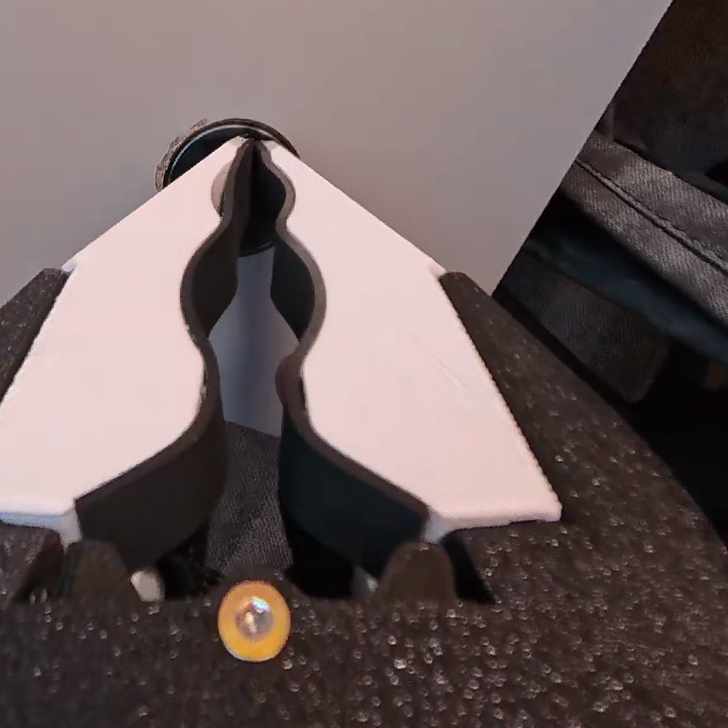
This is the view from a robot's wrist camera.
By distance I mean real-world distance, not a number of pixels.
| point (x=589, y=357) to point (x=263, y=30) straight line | 1037 millimeters. |
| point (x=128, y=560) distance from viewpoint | 74 millimeters. |
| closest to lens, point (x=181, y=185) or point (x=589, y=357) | Point (x=181, y=185). |
